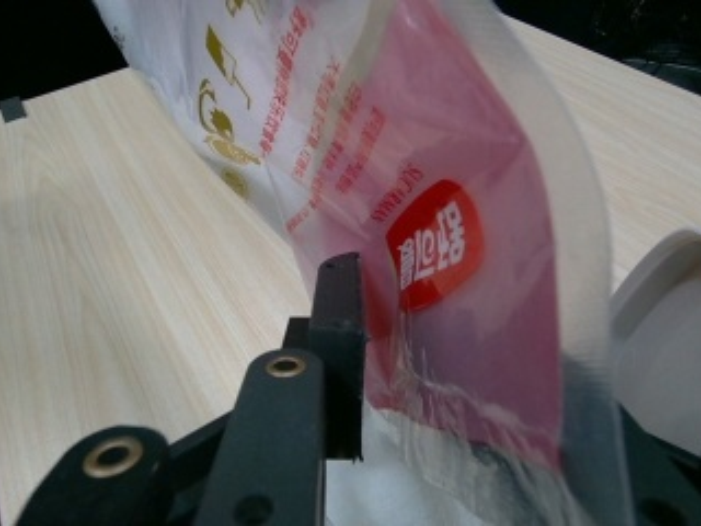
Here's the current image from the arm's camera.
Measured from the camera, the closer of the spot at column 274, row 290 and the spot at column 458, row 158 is the spot at column 458, row 158.
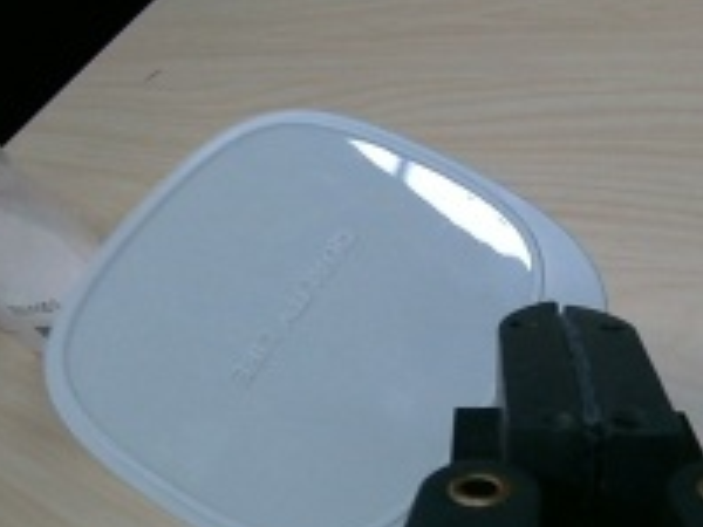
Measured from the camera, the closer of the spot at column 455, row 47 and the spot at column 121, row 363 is the spot at column 121, row 363.
